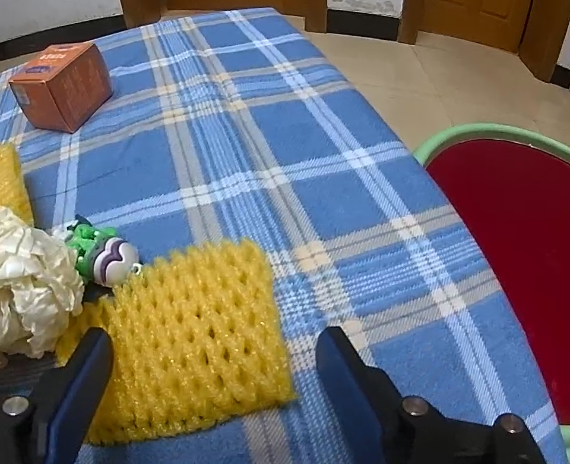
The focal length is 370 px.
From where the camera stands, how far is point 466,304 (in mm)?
137

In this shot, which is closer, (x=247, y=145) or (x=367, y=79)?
(x=247, y=145)

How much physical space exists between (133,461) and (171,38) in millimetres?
314

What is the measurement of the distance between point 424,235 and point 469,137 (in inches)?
6.05

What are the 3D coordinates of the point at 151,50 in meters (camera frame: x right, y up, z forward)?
(-0.106, 0.155, 0.266)

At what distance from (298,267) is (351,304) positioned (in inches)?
1.02

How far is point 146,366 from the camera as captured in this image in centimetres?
10.3

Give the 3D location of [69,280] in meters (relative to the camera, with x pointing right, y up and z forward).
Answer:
(-0.066, -0.015, 0.098)

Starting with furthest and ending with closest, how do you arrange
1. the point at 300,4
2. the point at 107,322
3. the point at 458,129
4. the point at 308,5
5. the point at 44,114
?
1. the point at 300,4
2. the point at 308,5
3. the point at 458,129
4. the point at 44,114
5. the point at 107,322

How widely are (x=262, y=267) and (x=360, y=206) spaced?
0.061 meters

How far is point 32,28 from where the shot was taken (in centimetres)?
142.1

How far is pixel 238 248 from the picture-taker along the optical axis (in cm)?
13.2

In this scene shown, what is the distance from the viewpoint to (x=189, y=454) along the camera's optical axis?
0.329 feet

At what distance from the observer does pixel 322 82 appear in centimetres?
23.0

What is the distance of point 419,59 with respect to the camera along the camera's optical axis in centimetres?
144.1

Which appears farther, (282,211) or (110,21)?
(110,21)

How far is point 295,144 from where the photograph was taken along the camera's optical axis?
7.47 inches

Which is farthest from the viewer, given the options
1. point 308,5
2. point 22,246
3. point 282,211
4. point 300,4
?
point 300,4

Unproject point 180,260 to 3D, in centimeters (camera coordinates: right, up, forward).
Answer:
(-3.7, -1.0, 12.6)

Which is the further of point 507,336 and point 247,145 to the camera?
point 247,145

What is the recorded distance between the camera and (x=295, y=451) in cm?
10.4

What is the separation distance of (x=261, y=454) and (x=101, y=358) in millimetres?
60

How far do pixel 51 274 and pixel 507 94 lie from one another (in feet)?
5.906
